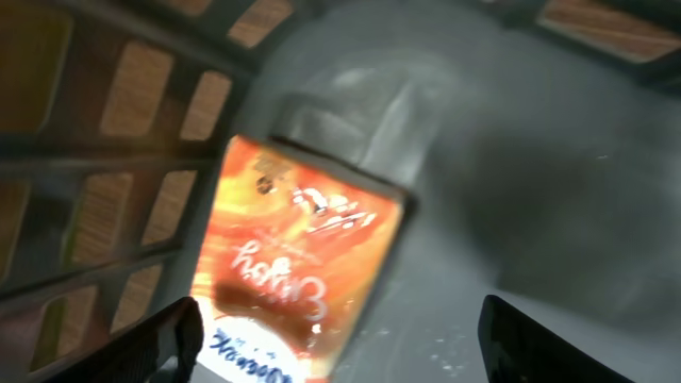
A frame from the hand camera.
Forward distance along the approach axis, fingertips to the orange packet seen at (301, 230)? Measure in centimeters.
1.1 centimeters

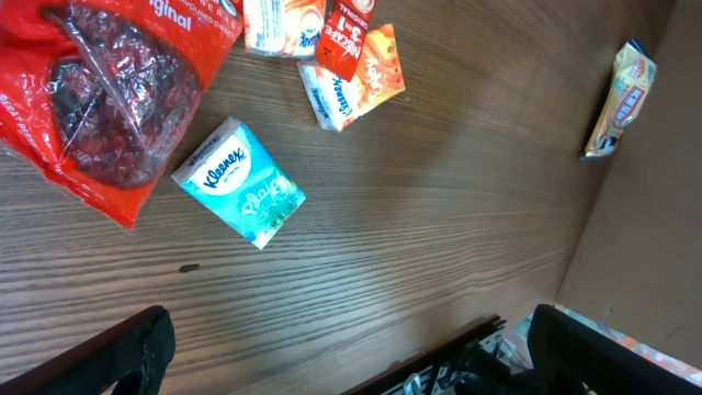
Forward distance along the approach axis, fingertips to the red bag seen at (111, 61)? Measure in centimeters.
7.5 centimeters

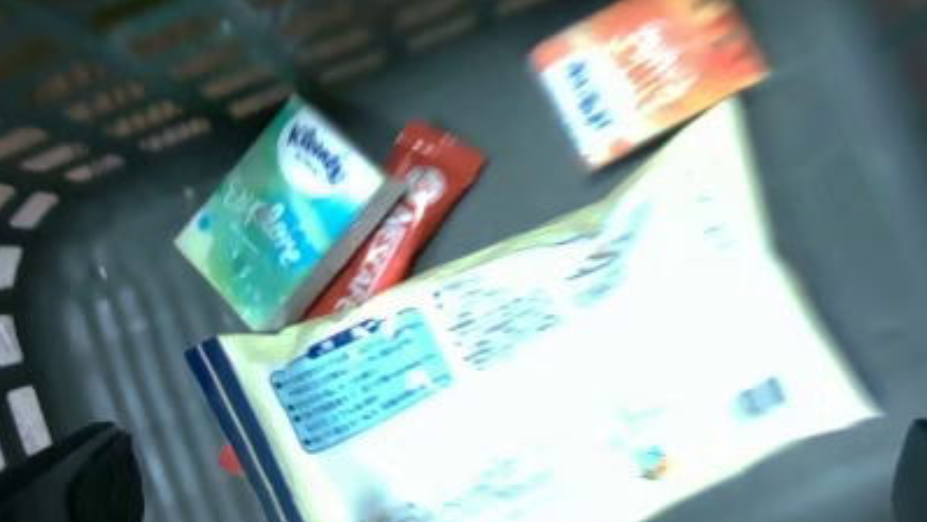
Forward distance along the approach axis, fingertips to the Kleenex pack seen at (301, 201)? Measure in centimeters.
17.6 centimeters

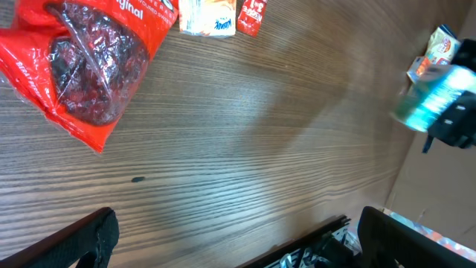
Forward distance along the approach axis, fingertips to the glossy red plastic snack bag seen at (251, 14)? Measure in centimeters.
21.9 centimeters

